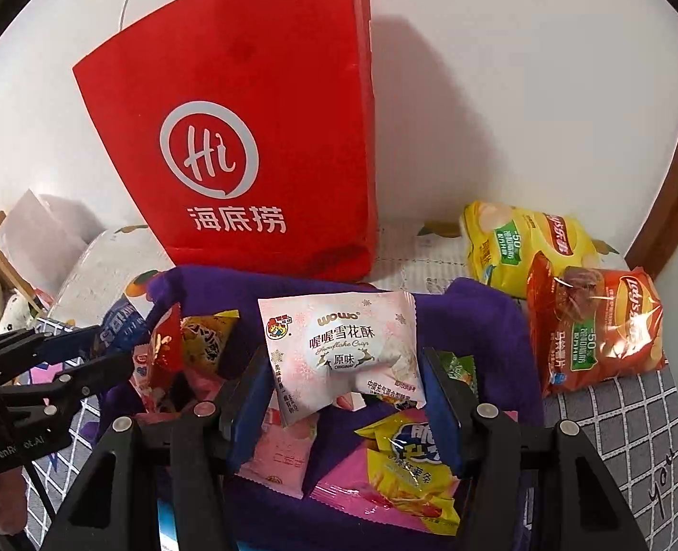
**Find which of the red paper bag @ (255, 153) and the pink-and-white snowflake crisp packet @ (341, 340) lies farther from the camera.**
the red paper bag

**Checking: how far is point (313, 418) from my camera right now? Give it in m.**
0.193 m

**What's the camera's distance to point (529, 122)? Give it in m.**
0.236 m

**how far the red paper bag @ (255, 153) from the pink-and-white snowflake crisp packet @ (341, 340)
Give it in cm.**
14.2 cm

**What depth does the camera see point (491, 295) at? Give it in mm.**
216 mm

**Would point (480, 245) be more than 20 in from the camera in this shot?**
no

